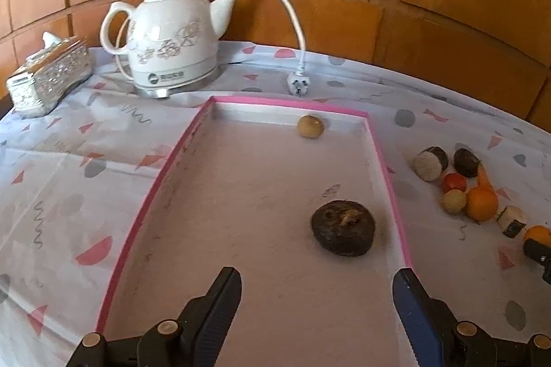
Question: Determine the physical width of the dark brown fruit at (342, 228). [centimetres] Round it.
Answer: around 5 centimetres

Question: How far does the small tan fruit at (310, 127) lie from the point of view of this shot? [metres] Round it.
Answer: around 0.30 metres

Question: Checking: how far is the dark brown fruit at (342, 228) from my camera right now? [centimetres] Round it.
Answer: around 20 centimetres

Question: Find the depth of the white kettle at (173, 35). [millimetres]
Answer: around 299 millimetres

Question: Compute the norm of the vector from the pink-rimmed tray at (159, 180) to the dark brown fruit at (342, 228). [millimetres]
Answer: around 147 millimetres

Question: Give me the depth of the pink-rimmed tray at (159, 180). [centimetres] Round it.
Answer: around 20 centimetres

